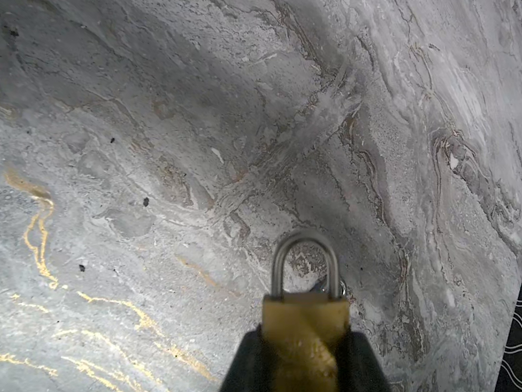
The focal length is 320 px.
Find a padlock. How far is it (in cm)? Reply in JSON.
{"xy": [304, 319], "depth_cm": 8.6}
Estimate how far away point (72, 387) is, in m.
0.212
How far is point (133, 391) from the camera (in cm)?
23.3
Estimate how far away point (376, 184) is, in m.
0.362
